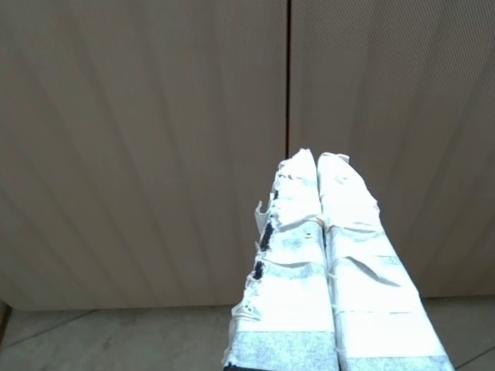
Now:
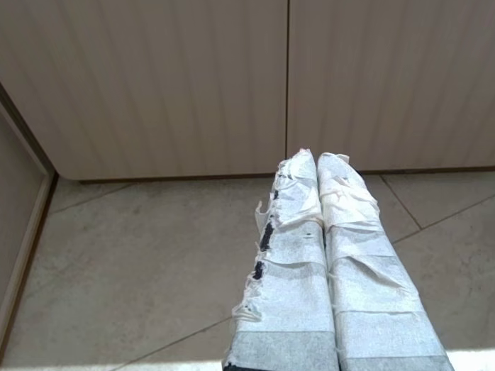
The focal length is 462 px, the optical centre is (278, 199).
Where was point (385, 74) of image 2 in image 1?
[413, 223]
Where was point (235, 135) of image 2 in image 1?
[223, 275]
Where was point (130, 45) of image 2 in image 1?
[79, 202]
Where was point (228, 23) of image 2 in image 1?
[207, 181]
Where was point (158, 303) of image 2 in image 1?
out of view
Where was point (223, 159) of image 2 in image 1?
[208, 294]
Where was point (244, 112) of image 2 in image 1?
[232, 257]
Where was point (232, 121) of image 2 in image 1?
[218, 264]
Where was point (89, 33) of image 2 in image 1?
[22, 192]
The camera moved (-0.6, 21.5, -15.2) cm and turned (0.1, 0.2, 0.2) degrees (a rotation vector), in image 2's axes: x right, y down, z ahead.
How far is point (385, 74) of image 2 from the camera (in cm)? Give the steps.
Same point in image 1: (413, 223)
Lens distortion: small
With the camera's turn undone = (413, 223) rotated by (-0.1, -0.2, -0.2) degrees = (411, 223)
Disparity in y = 223 - 74 = 149 px
Pixels from centre = 223 - 199 = 24 px
Depth = (focal length * move down - pixels from centre * move ahead) / disparity = (462 * 21.5 - 24 * (-15.2)) / 149 = (9933 - (-364.8)) / 149 = 10297.8 / 149 = 69.1 cm
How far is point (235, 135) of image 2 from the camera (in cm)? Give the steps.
Same point in image 1: (223, 275)
Lens distortion: small
With the camera's turn undone = (223, 275) rotated by (-0.1, -0.2, -0.2) degrees = (222, 276)
Disparity in y = 276 - 135 = 141 px
Pixels from centre = 276 - 199 = 77 px
Depth = (focal length * move down - pixels from centre * move ahead) / disparity = (462 * 21.5 - 77 * (-15.2)) / 141 = (9933 - (-1170.4)) / 141 = 11103.4 / 141 = 78.7 cm
